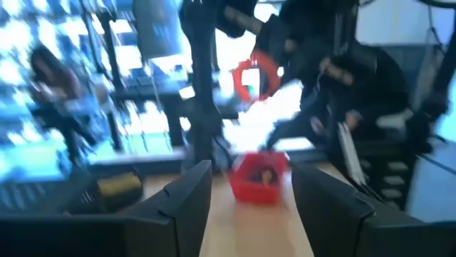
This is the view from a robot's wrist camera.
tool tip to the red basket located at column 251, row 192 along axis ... 31.1 cm
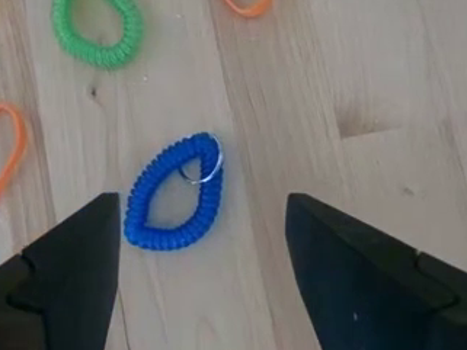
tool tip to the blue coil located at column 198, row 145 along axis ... 10.6 cm
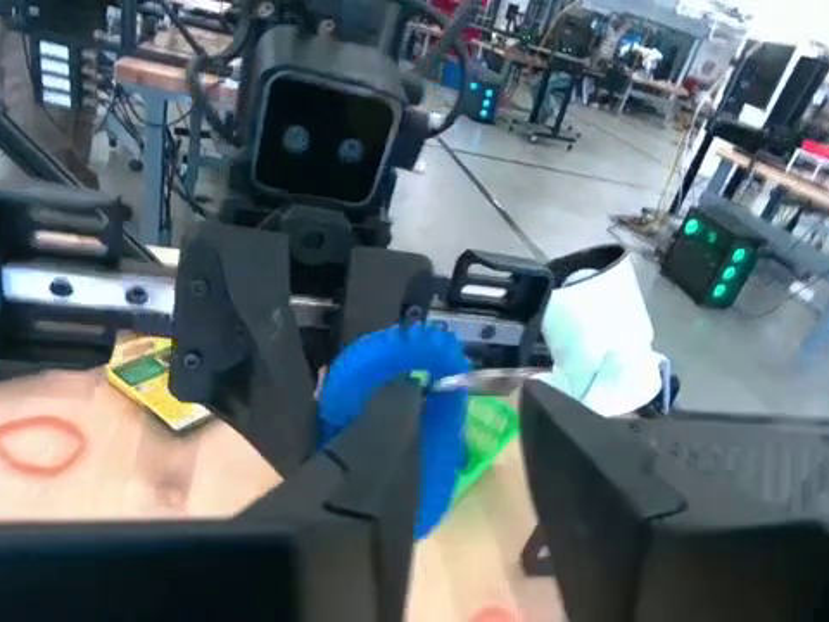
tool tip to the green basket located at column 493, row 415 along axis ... 35.8 cm
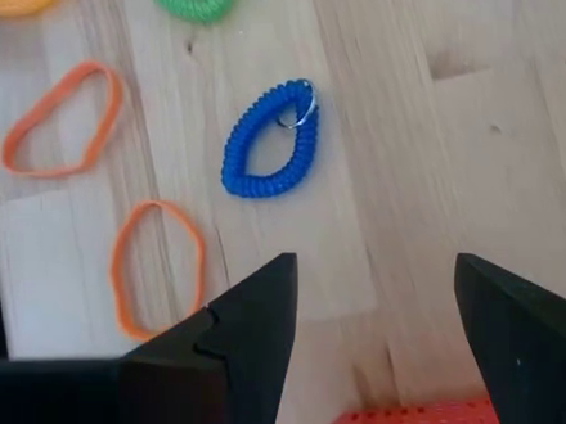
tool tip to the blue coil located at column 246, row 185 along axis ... 8.7 cm
